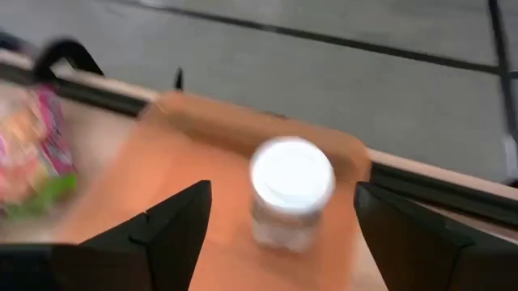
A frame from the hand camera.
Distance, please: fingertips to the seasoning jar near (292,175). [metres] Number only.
0.036
